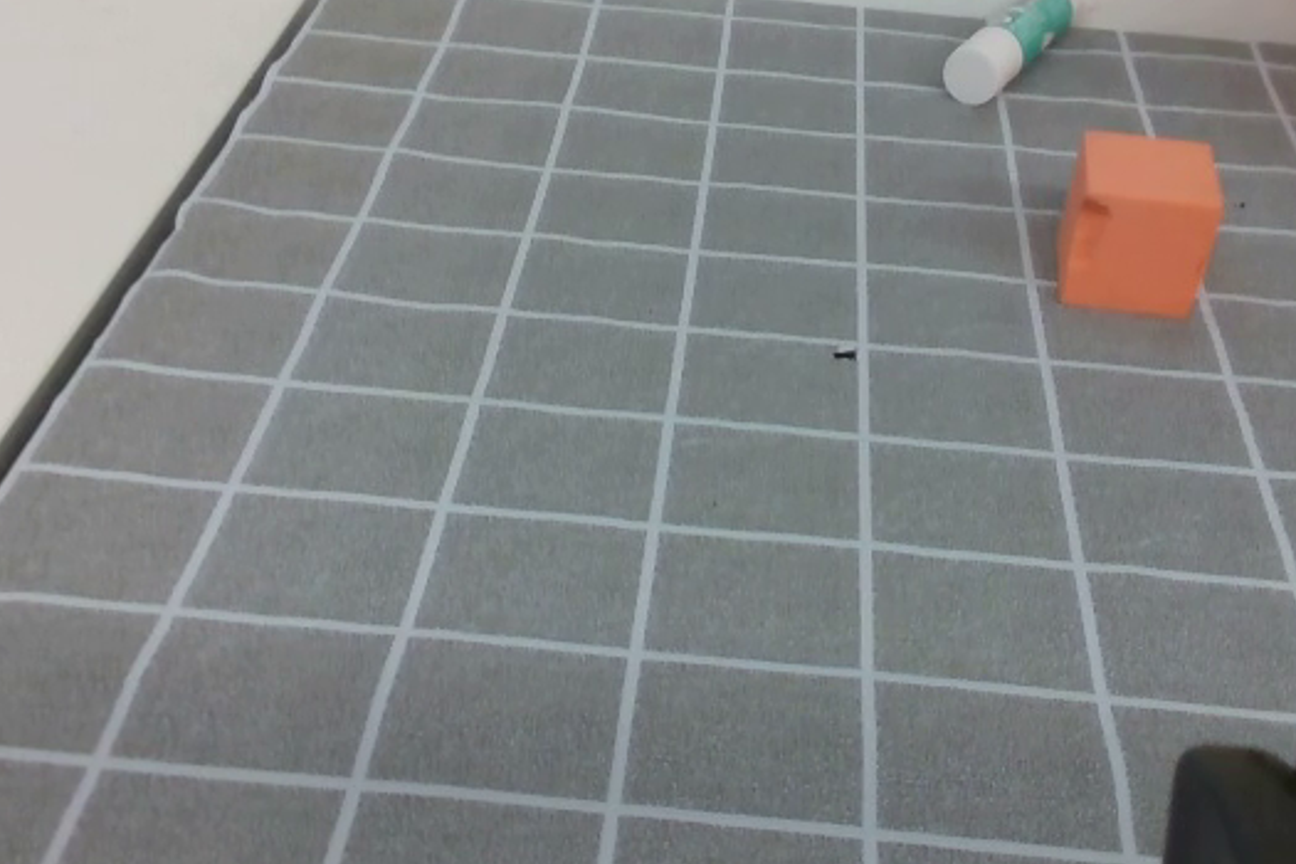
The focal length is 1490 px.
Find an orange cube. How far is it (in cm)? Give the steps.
Position in the image: (1141, 220)
Opposite edges: (1129, 312), (1152, 138)
Apparent size = √((1152 - 1129)² + (312 - 138)²) = 176 px
Real size ≈ 5.0 cm
Distance = focal length × real size / apparent size = 1490 × 5.0 / 176 = 42.3 cm
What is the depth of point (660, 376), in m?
0.403
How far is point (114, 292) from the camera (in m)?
0.420
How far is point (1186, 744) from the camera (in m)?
0.313
